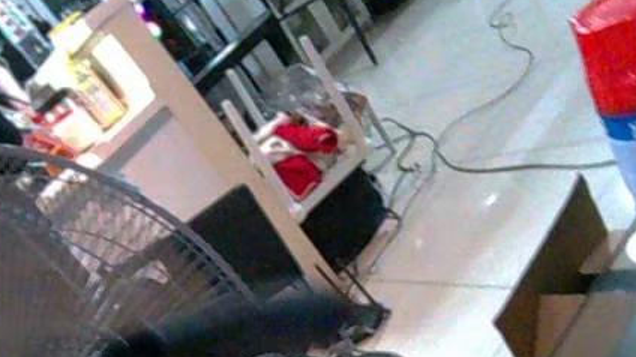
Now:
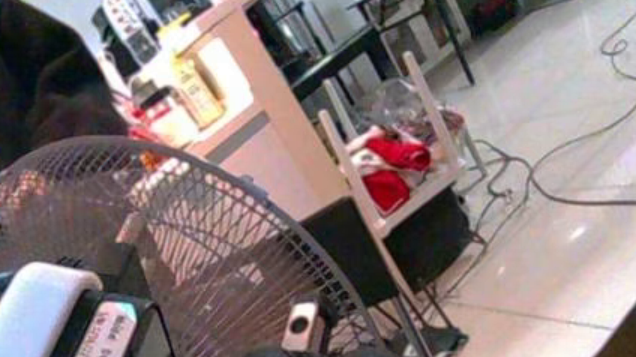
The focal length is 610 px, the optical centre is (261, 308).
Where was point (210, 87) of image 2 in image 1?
[109, 86]
